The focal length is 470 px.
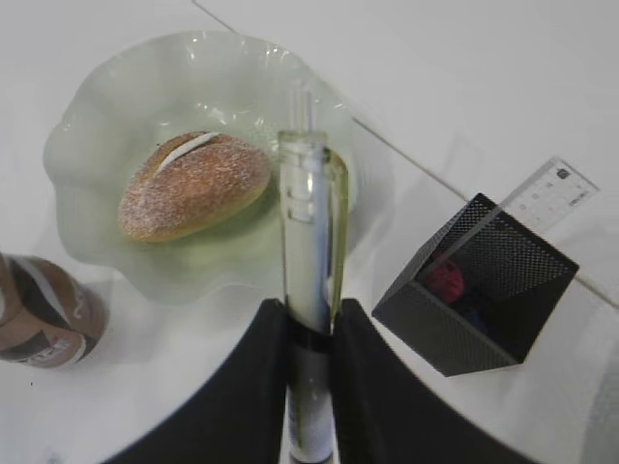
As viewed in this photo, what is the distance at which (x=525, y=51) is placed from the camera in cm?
47.2

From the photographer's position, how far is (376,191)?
402 millimetres

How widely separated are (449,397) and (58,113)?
0.387 meters

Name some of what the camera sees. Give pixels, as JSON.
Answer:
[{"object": "clear pen", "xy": [309, 221]}, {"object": "clear ruler", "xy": [556, 193]}]

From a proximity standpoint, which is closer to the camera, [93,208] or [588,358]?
[93,208]

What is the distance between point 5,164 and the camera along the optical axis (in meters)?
0.382

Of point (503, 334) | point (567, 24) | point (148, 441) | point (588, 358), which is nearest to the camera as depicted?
point (148, 441)

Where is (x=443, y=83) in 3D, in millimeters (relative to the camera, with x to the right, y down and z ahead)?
(125, -123, 450)

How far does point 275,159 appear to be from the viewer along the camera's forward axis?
39.8cm

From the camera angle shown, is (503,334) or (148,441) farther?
(503,334)

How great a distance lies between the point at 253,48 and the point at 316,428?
0.328 m

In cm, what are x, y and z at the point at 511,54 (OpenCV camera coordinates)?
(19.6, -15.6, 47.0)

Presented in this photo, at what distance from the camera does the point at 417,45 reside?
18.25 inches

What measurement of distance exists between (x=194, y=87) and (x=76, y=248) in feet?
0.533

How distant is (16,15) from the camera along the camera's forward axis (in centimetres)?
43.7

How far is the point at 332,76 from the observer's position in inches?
17.37

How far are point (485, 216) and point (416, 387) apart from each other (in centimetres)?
23.4

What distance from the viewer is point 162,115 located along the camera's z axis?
393 millimetres
